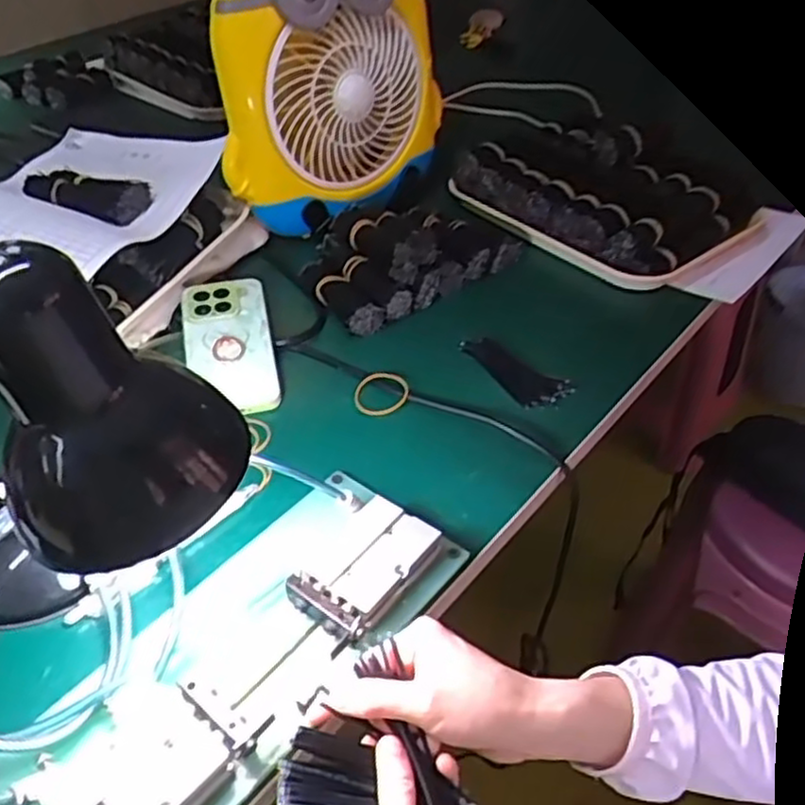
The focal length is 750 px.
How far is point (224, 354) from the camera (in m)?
0.643
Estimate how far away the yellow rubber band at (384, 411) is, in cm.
61.9
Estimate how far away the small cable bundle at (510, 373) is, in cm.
63.6
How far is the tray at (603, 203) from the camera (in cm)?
80.6
